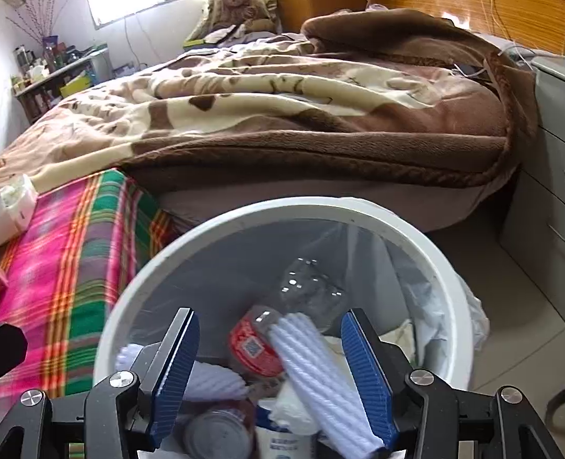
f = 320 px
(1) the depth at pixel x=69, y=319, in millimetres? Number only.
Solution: 226
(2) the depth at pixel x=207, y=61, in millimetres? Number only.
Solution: 1249
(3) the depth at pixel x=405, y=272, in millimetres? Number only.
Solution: 217
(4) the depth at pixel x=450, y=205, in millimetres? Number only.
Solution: 584
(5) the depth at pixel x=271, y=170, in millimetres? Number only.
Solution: 498
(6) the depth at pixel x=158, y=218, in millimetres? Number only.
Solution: 477
